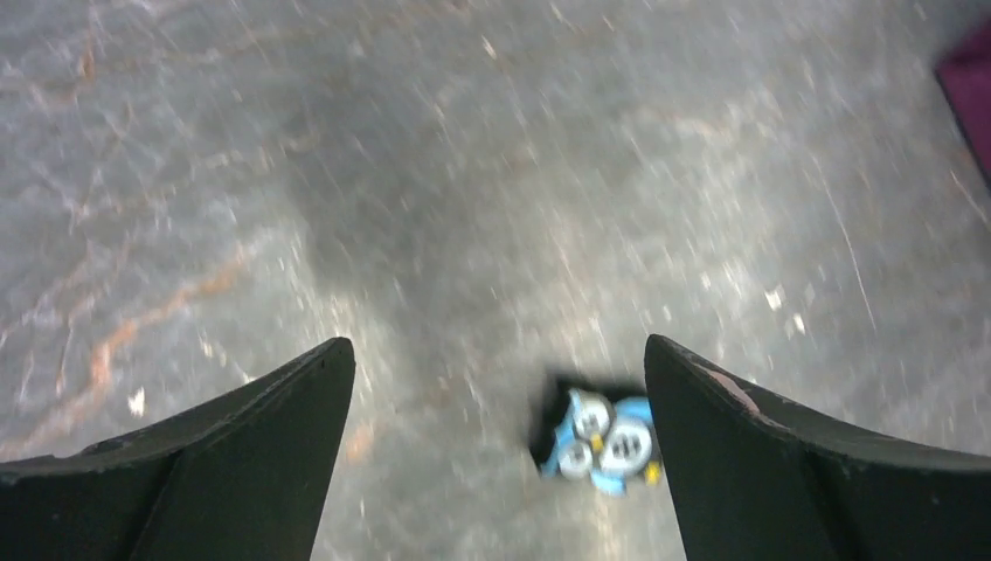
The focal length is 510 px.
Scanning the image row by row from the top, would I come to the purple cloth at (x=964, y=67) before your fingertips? yes
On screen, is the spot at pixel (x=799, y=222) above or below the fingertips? above
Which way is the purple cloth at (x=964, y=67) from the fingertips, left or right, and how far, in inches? 8.9 in right
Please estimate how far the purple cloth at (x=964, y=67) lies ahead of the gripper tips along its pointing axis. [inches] ~6.0 in
